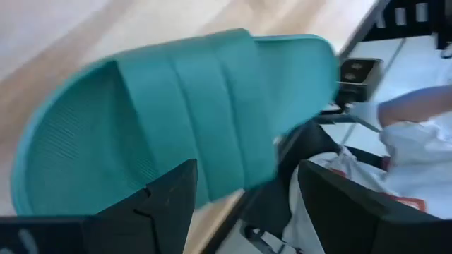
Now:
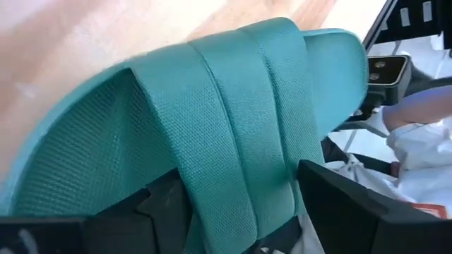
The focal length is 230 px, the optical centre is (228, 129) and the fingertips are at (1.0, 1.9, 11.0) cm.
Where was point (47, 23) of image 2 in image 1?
[89, 27]
